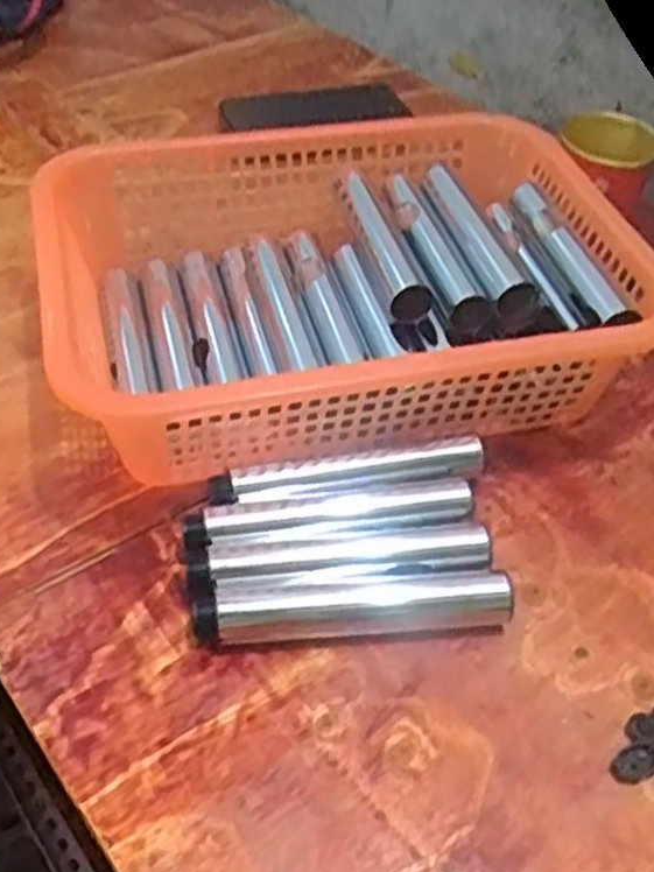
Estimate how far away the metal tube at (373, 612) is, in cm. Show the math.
Edge pixels: (191, 625), (512, 596)
Real size ≈ 15.7 cm
Size in the image = √((512 - 191)² + (625 - 596)²) = 322 px
Focal length ≈ 910 px
Distance = focal length · real size / size in the image = 910 · 15.7 / 322 = 44.4 cm
